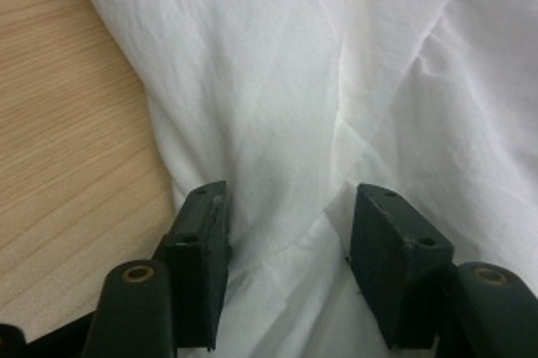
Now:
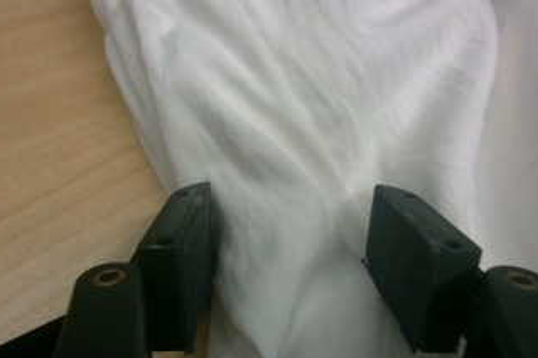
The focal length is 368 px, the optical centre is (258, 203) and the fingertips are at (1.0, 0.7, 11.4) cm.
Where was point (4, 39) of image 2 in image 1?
[19, 37]
